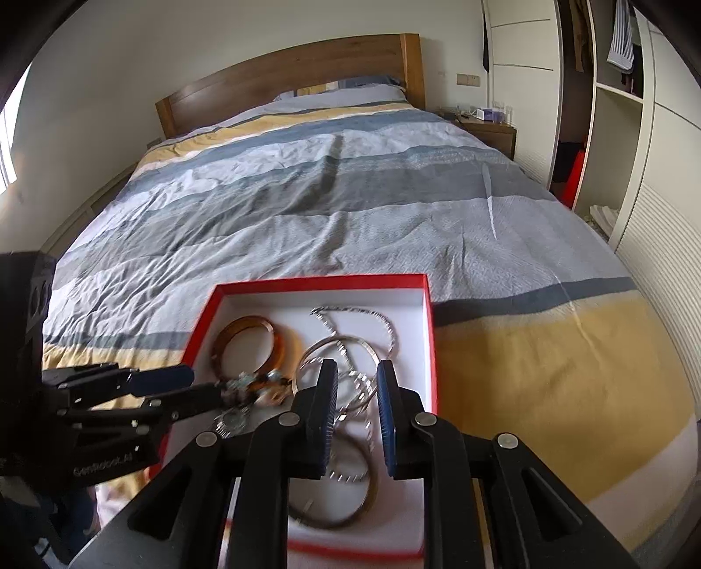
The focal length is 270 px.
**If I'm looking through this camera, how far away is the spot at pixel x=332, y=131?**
around 0.793 meters

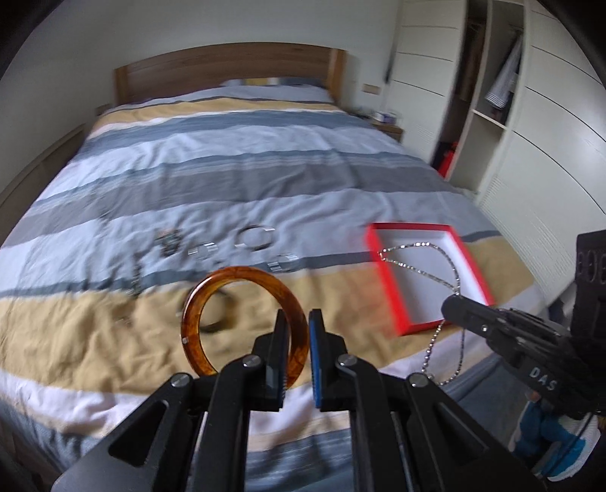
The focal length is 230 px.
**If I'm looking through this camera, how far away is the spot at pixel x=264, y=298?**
around 0.325 meters

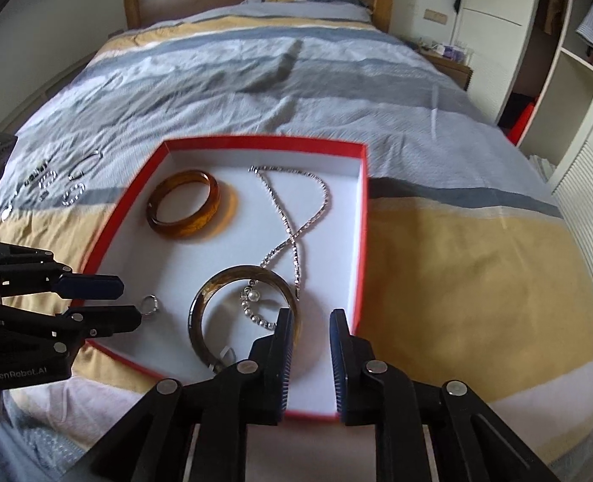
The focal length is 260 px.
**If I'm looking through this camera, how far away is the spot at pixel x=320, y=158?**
around 0.228 meters

